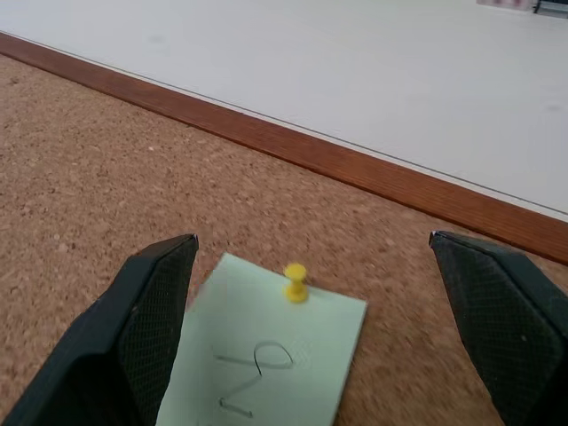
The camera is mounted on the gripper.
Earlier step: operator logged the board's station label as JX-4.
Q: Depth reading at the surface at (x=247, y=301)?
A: 11.0 cm
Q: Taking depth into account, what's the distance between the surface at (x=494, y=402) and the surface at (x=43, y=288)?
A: 13.5 cm
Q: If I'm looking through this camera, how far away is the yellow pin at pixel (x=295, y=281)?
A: 11.1 cm
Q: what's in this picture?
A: Two dark gripper fingers frame a pale green note with a handwritten mark, held by a yellow push pin on a cork board with a wooden edge.
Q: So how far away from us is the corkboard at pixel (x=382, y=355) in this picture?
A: 9.9 cm
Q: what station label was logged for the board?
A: The station label was logged as JX-4.
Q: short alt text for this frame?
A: Pinned note between gripper fingers
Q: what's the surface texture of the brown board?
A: Speckled and grainy
